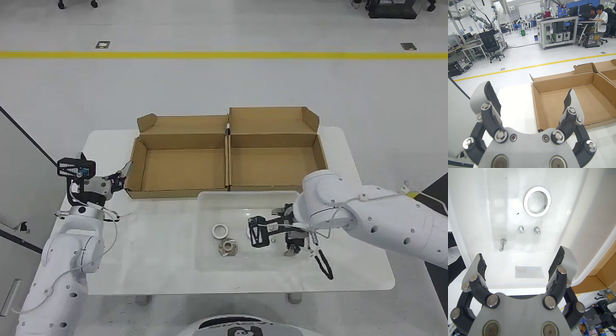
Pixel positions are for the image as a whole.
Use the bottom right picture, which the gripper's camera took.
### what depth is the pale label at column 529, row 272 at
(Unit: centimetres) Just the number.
16.3

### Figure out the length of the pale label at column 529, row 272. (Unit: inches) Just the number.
2.4

